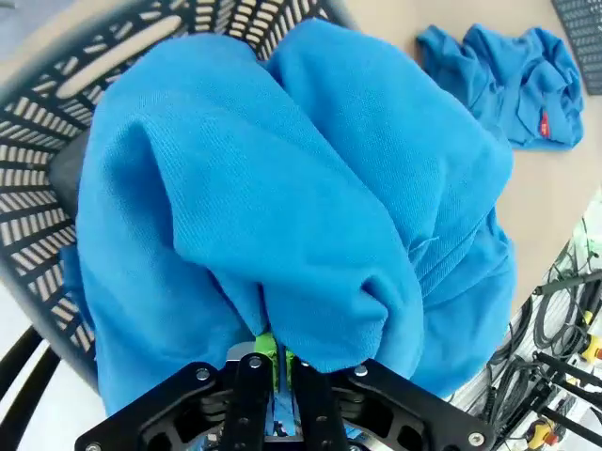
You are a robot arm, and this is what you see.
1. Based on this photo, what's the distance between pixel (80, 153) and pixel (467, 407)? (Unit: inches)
32.3 inches
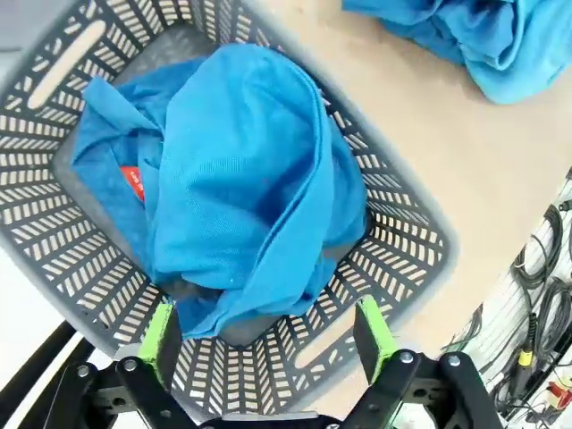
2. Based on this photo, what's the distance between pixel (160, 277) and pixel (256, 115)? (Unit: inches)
7.2 inches
